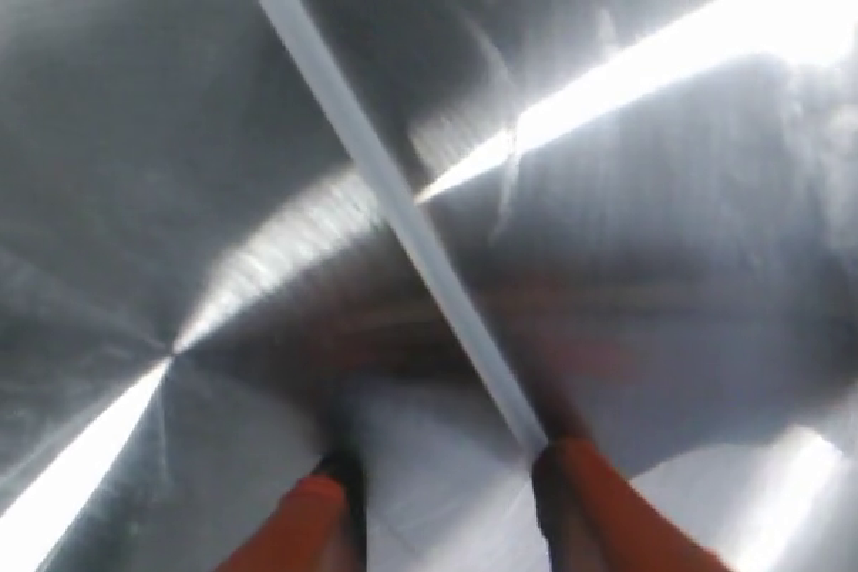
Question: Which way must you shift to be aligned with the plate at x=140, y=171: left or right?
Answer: left

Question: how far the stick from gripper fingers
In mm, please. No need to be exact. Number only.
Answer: 52

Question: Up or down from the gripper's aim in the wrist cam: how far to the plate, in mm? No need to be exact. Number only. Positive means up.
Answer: 58

